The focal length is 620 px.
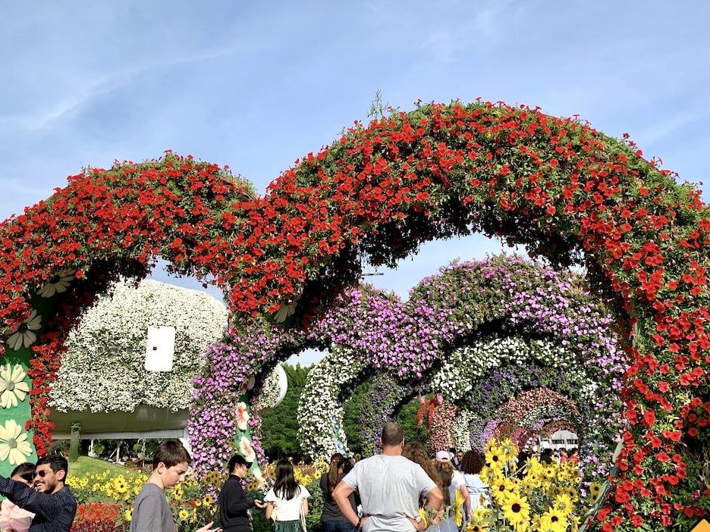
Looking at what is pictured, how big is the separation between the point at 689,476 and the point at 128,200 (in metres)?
4.92

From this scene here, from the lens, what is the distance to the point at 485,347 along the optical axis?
49.7 feet

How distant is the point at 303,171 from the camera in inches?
209

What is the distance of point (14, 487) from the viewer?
3629 millimetres

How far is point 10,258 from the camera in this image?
229 inches

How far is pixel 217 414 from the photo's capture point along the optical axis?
8537mm

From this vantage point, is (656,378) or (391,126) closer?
(656,378)

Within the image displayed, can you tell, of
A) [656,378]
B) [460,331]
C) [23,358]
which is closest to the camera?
[656,378]

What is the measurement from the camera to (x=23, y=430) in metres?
5.96

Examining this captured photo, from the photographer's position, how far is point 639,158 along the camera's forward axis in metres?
4.57

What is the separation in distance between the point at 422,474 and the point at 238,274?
2.29 metres

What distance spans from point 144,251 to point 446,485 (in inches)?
141

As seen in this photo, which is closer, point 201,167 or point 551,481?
point 551,481

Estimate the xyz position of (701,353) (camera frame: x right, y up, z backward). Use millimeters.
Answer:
(2211, -561, -4025)

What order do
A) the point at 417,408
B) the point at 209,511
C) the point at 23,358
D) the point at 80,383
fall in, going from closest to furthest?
the point at 23,358 → the point at 209,511 → the point at 80,383 → the point at 417,408

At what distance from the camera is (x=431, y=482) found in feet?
13.3

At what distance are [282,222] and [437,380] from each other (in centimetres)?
1144

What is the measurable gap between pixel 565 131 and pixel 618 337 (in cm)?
161

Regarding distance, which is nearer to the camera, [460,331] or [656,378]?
[656,378]

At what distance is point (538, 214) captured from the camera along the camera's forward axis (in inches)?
185

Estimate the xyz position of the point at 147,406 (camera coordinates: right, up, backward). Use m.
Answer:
(-6.66, -4.52, -19.54)

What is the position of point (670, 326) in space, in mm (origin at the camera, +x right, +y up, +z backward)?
(2053, -393, -4094)

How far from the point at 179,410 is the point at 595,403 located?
43.5 feet
